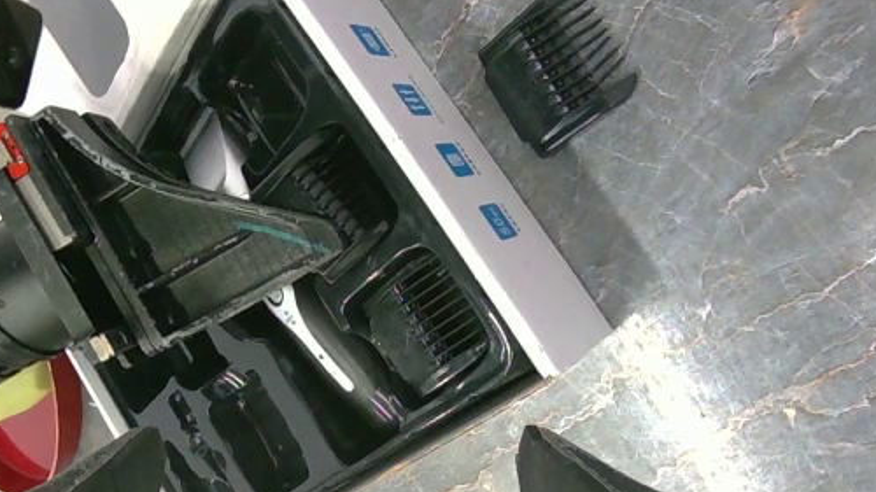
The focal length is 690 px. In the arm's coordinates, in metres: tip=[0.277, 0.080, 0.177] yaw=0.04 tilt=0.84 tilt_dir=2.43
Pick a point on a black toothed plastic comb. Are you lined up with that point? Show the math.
Black toothed plastic comb: at (552, 63)
Spot straight below the gripper: (607, 293)
Offset right in the picture ≈ -0.027 m
Offset up in the picture ≈ 0.085 m
Picture right, in the arm's axes = (cos(yaw), sin(yaw)) = (cos(0.04), sin(0.04)) = (0.999, 0.040)
Picture up, in the arm's axes = (-sin(yaw), cos(yaw)) = (-0.040, 0.999)
Move = offset right × picture right + offset up × picture up = -0.027 × (0.999, 0.040) + 0.085 × (-0.040, 0.999) = (-0.030, 0.084) m
New position = tip + move = (0.277, 0.080) + (-0.030, 0.084) = (0.247, 0.164) m
Distance to move = √((-0.030)² + 0.084²) = 0.089 m
Lined up (within 0.02 m)? 0.089 ≥ 0.02, so no
